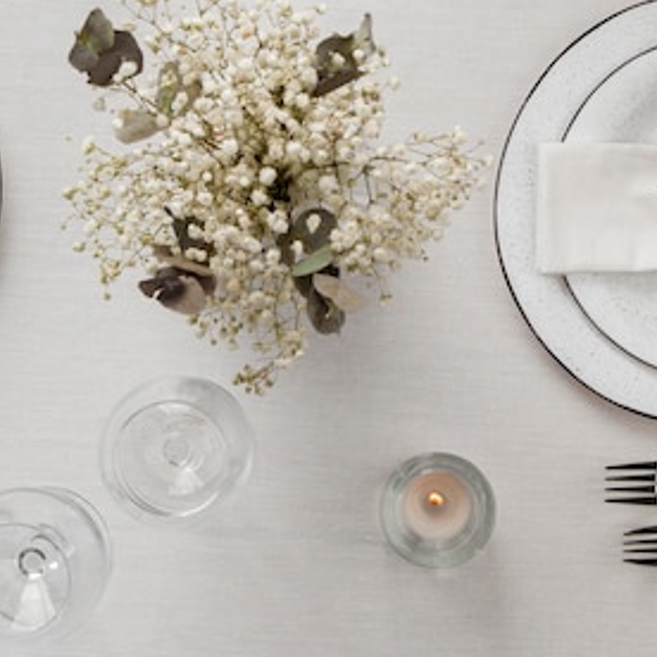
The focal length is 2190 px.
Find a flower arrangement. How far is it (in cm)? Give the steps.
Location: (251, 163)
Edge pixels: (98, 10), (379, 296)
Span in the image = sqrt((379 - 98)^2 + (296 - 10)^2) = 401 px
True span ≈ 21.7 cm
Depth = focal length * true span / span in the image = 2190 * 21.7 / 401 = 118.5 cm
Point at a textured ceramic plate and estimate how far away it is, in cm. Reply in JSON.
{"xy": [558, 293], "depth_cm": 131.7}
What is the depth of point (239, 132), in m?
1.167
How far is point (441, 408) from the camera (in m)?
1.337
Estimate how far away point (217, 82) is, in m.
1.176
